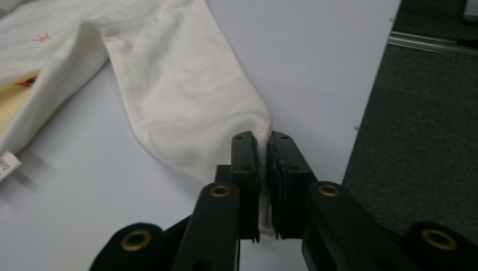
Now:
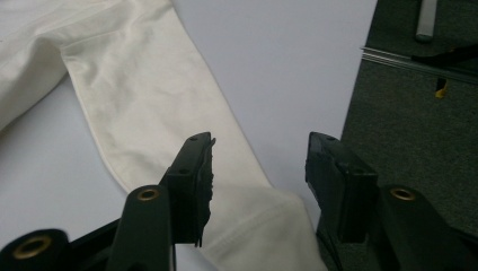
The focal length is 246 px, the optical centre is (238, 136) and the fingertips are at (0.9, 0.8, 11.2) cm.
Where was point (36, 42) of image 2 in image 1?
[80, 26]
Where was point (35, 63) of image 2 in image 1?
[81, 45]
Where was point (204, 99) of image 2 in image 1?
[224, 75]
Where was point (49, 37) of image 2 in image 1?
[90, 22]
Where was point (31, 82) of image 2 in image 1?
[77, 62]
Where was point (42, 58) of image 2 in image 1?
[86, 40]
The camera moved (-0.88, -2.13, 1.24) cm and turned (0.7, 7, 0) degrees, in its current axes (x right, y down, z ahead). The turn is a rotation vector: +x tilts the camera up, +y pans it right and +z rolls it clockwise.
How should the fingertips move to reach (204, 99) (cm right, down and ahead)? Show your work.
In image 1: (224, 75)
Lens distortion: small
Corrected for the turn = (224, 75) rotated by (-0.7, -7, 0) degrees = (194, 77)
Parallax in y = 77 − 99 = -22 px
Pixels from centre = 77 − 136 = -59 px
Depth = (focal length × move down − pixels from centre × move ahead) ÷ parallax = (246 × (-2.13) − (-59) × 1.24) ÷ (-22) = (-523.98 − (-73.16)) ÷ (-22) = -450.82 ÷ (-22) = 20.5 cm
Right of the camera = (x − centre x) × depth ÷ focal length = (204 − 238) × 20.5 ÷ 246 = -2.8 cm
Down from the camera = (y − centre y) × depth ÷ focal length = (99 − 136) × 20.5 ÷ 246 = -3.1 cm
Offset = (right, down, depth) − fingertips = (-2.8, -3.1, 20.5) − (0.9, 0.8, 11.2) = (-3.7, -3.9, 9.3) cm
Between the fingers? no
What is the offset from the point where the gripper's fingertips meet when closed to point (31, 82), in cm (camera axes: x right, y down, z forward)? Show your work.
In image 1: (77, 62)
Lens distortion: small, but the shift is too small to rely on once the turn is undone
Depth by eye ≈ 19.9 cm
Right of the camera ≈ -17.0 cm
Down from the camera ≈ -4.4 cm
Offset = (right, down, depth) − fingertips = (-17.0, -4.4, 19.9) − (0.9, 0.8, 11.2) = (-17.9, -5.2, 8.7) cm
Between the fingers? no
